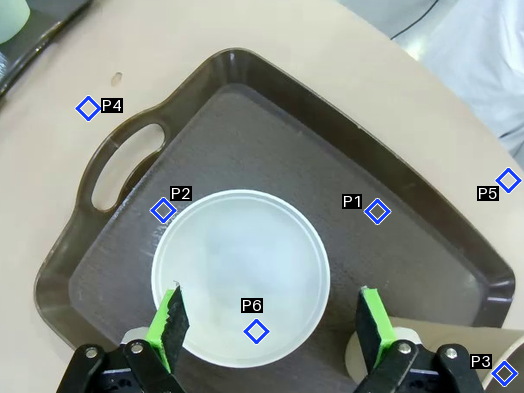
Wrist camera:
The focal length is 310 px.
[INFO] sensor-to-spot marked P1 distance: 26.3 cm
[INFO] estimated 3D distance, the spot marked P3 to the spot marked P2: 27.3 cm
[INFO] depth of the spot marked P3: 12.5 cm
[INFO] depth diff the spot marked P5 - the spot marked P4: 4.2 cm
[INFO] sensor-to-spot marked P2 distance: 24.3 cm
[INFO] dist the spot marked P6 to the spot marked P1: 14.7 cm
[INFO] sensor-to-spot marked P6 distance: 20.3 cm
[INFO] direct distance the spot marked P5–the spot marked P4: 46.6 cm
